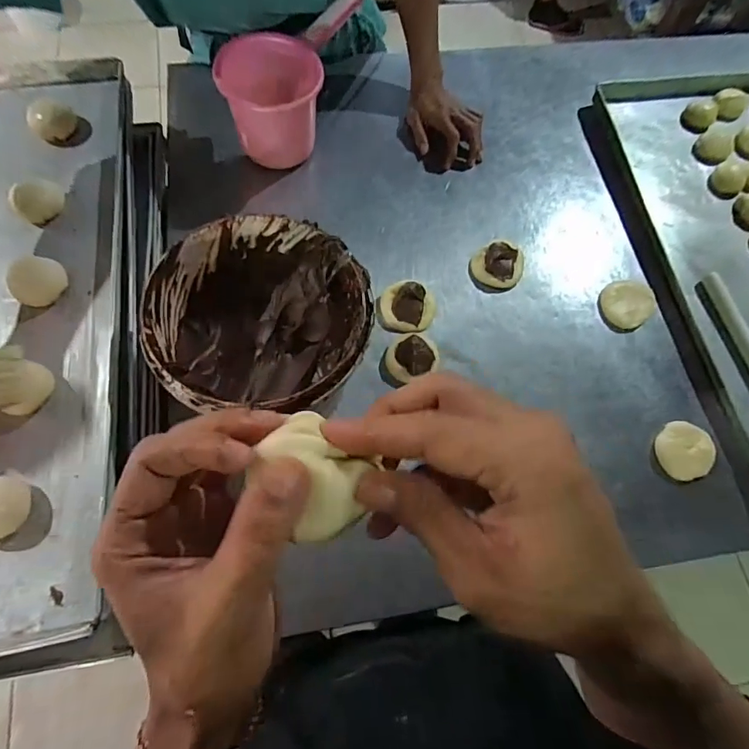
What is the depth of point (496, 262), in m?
0.67
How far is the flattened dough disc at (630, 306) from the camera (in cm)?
67.4
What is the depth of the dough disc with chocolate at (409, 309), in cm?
65.5
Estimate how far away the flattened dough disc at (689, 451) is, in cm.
59.4
